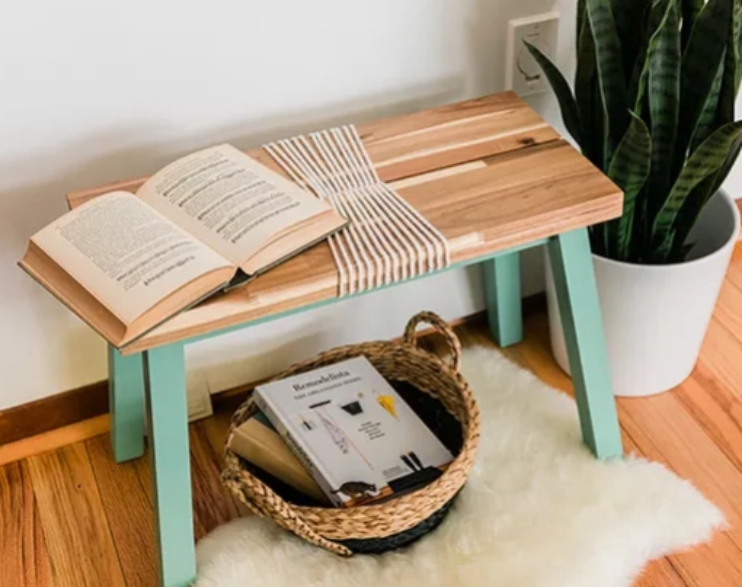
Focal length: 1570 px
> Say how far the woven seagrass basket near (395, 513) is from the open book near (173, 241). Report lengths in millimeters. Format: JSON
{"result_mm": 399}
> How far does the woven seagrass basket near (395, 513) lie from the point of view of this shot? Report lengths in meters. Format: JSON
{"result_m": 1.753}
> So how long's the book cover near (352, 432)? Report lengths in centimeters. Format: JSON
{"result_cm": 23.5}
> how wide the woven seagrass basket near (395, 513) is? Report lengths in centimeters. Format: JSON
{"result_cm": 26.5}
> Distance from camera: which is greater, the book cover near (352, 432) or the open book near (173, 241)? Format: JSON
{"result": "book cover"}
